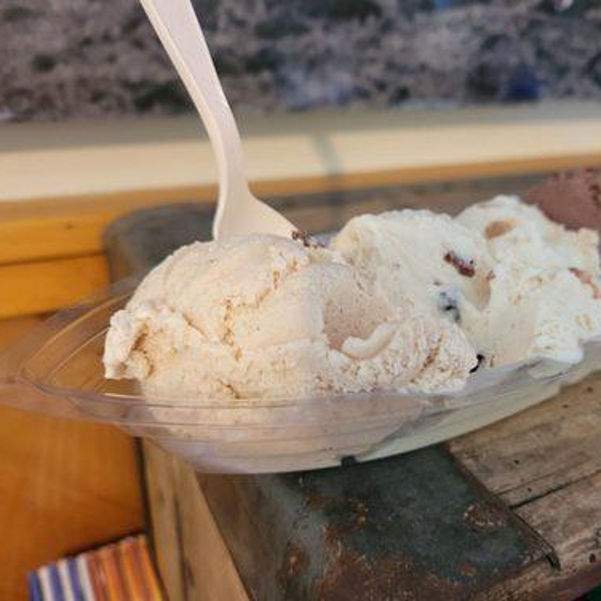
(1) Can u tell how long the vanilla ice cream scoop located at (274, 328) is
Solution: about 8.2cm
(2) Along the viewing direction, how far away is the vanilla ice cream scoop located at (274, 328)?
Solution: about 21.5cm
